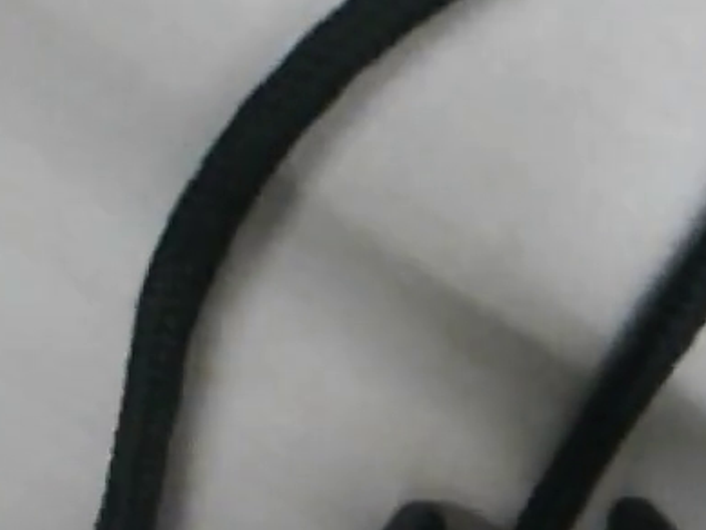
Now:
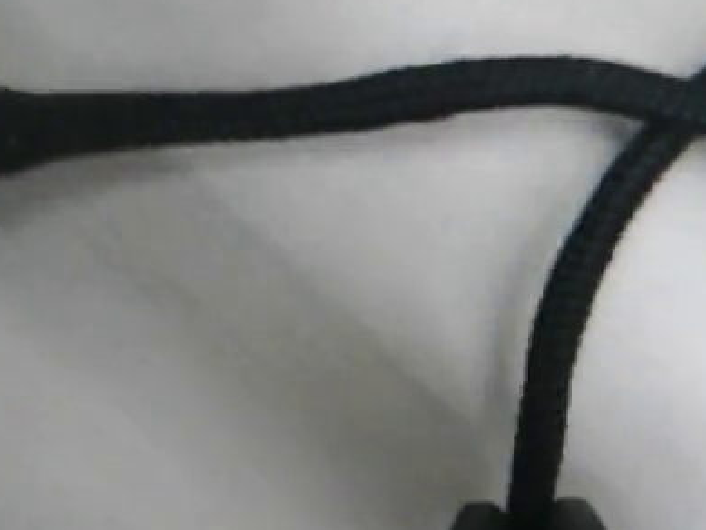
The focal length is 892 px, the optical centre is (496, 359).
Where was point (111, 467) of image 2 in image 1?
out of view
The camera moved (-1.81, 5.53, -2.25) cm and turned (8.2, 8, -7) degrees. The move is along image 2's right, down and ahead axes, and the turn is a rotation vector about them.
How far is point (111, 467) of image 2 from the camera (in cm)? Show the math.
Same point in image 1: out of view, so can't triangulate
Estimated depth ≈ 14.2 cm
